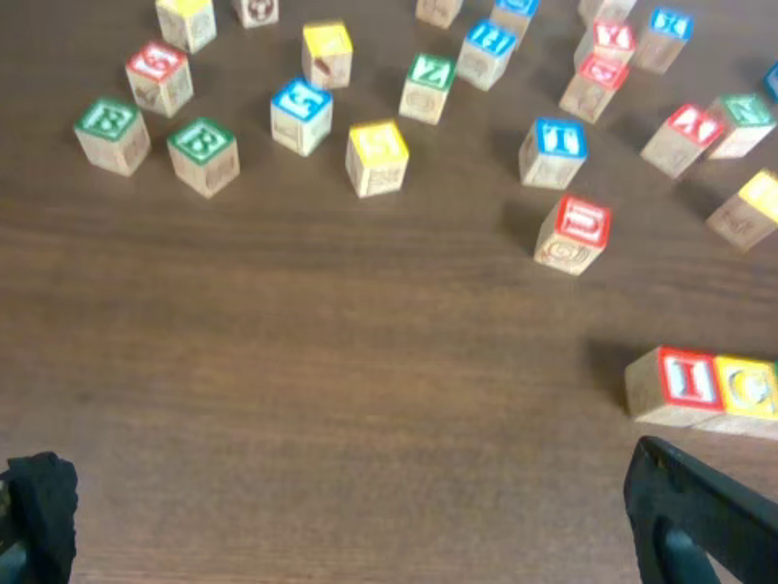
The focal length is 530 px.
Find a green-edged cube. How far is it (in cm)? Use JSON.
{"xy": [201, 145], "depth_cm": 31.6}
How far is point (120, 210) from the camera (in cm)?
32.5
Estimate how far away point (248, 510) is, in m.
0.25
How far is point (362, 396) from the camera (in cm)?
27.8
